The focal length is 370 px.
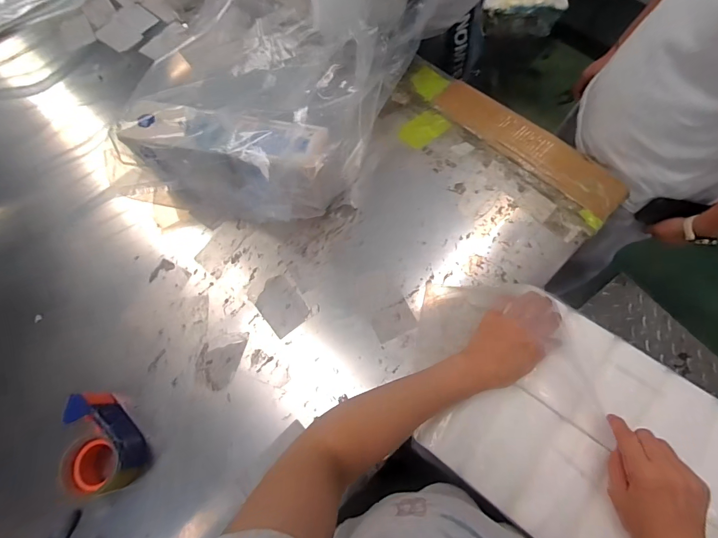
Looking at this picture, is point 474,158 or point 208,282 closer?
point 208,282

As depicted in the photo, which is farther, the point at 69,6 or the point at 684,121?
the point at 69,6

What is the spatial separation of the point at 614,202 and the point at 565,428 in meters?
0.49

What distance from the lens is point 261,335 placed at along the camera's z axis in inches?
25.41

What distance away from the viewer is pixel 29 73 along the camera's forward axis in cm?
118.8

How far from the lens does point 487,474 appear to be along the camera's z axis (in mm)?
425

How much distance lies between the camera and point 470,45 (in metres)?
0.97

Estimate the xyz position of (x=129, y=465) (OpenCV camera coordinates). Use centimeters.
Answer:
(-32.3, 27.7, 53.1)

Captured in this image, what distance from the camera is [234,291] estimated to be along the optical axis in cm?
68.3

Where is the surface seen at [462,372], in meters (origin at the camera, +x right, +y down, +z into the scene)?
(0.117, 0.116, 0.419)

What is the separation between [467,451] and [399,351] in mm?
216

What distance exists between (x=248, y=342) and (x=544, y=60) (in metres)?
2.15

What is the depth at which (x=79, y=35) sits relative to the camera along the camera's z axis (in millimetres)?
938

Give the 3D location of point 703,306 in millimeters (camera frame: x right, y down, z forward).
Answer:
(1185, 129, 1268)

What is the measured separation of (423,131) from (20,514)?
0.95m

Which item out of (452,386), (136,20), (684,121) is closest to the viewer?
(452,386)

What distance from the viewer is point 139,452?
54.5 cm

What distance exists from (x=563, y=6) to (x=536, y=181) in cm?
101.3

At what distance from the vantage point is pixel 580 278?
106.5cm

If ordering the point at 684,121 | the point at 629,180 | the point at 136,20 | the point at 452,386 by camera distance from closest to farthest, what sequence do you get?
the point at 452,386
the point at 684,121
the point at 629,180
the point at 136,20

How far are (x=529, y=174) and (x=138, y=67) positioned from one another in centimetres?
91.9

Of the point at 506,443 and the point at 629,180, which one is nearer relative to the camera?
the point at 506,443

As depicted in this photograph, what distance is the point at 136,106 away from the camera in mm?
687
